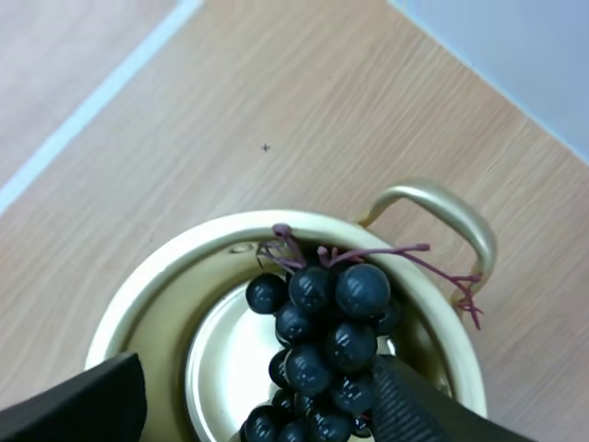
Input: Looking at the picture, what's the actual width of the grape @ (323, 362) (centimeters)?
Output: approximately 1.7 cm
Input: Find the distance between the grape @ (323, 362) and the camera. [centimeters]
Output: approximately 15.8 cm
